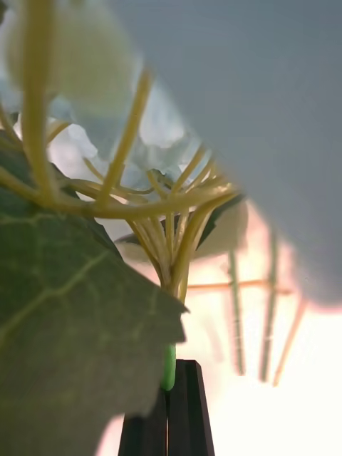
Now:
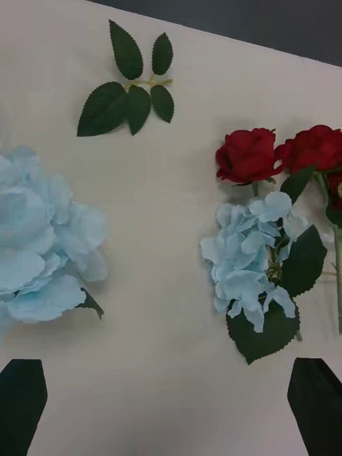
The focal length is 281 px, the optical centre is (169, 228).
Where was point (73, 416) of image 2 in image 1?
out of view
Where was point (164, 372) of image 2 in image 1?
out of view
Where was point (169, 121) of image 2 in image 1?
out of view
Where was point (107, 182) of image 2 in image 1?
out of view
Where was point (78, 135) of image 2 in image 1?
out of view
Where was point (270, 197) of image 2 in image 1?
out of view
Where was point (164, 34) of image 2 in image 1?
out of view
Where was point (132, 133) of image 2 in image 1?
out of view
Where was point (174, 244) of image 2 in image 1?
out of view
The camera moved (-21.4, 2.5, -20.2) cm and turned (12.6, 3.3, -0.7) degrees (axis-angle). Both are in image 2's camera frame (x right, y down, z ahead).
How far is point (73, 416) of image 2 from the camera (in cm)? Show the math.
Match in image 1: out of view, so can't triangulate
Depth by eye: about 27.8 cm
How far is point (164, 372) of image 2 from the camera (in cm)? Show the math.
Match in image 1: out of view, so can't triangulate
Depth by eye: about 32.2 cm
